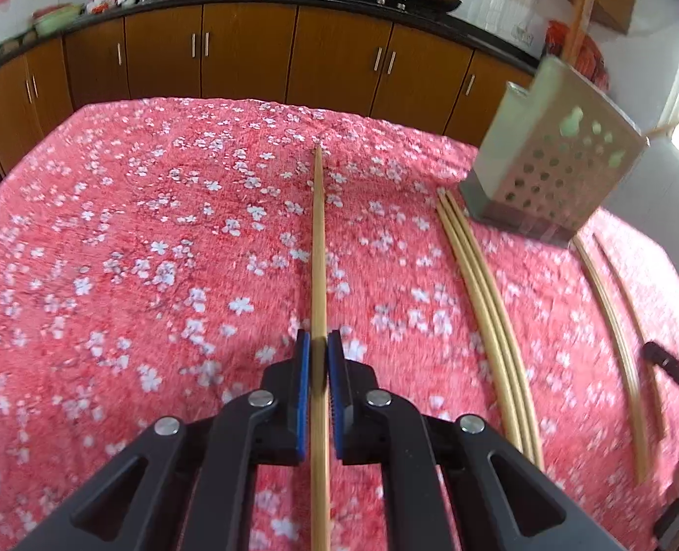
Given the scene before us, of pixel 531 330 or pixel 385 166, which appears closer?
pixel 531 330

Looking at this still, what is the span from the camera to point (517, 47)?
1.267 metres

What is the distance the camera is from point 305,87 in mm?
1096

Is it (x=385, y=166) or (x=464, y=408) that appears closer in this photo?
(x=464, y=408)

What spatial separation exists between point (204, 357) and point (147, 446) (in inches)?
2.51

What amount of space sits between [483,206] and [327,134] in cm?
14.8

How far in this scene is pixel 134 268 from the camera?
0.432ft

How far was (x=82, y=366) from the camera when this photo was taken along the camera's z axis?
3.72 inches

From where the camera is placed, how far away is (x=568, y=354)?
0.159m

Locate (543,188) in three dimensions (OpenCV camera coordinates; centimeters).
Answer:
(16.0, -6.6, 18.9)

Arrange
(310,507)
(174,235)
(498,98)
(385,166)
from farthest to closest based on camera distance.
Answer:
1. (498,98)
2. (385,166)
3. (174,235)
4. (310,507)

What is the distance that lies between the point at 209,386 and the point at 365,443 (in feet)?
0.235

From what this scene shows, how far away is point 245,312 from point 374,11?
1.262 metres

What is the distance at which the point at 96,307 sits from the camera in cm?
11.3

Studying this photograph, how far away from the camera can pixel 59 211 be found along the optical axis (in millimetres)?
139

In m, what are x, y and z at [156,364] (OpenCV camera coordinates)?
(-0.077, 0.039, 0.108)

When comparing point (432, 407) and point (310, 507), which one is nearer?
point (310, 507)

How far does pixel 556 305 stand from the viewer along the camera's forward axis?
18.6cm

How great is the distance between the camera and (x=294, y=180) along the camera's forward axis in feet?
0.661

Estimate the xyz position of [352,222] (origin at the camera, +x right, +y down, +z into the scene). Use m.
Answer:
(0.008, -0.033, 0.187)

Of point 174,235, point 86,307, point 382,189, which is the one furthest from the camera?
point 382,189

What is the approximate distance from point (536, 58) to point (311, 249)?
226.0 cm

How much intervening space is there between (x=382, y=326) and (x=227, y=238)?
9.5cm
